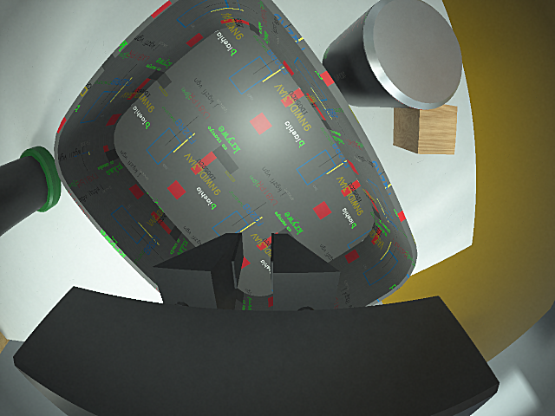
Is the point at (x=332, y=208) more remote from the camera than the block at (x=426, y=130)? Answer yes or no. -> yes
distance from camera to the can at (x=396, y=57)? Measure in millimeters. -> 101 millimeters
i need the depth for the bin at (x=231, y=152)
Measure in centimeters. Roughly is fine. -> 22 centimeters
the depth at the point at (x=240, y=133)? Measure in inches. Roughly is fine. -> 9 inches
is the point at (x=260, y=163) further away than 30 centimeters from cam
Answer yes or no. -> no
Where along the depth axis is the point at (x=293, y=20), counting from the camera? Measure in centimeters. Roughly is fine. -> 18 centimeters
